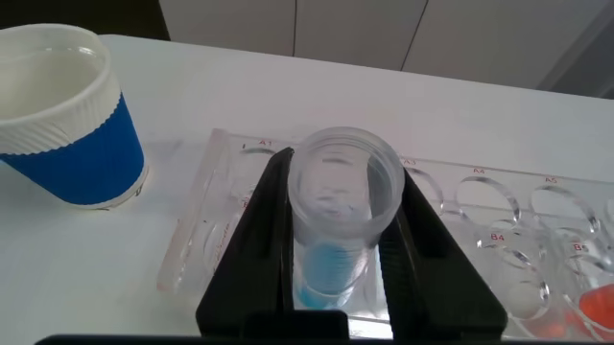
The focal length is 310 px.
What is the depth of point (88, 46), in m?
0.16
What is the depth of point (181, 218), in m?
0.20
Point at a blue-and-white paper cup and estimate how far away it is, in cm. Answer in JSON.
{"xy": [69, 140], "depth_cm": 15.0}
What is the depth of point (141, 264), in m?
0.18
